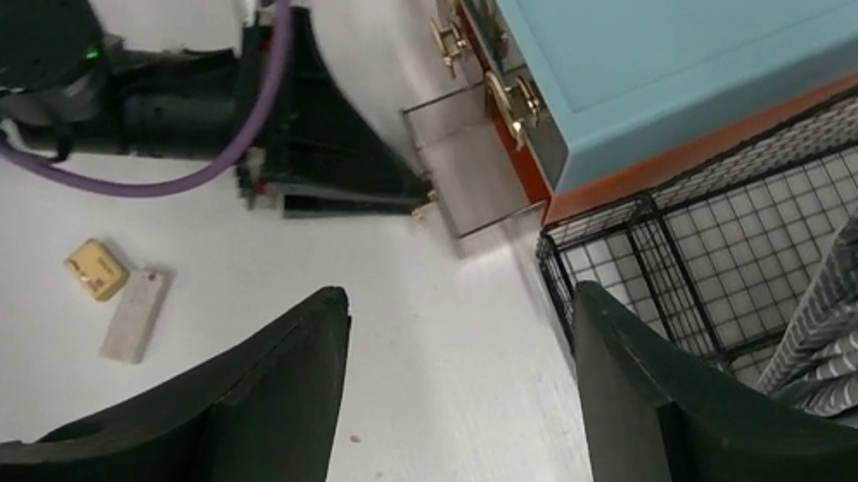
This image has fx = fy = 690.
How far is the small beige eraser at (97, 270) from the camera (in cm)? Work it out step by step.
Physical size ≈ 3.5 cm
Opposite edges: (77, 248), (116, 290)
Size in pixels = √((116 − 77)² + (290 − 248)²) = 57 px
Depth = focal length × physical size ÷ size in pixels = 690 × 3.5 ÷ 57 = 42.4 cm
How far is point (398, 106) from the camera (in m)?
0.45
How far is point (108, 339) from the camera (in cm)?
39.9
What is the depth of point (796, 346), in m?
0.27
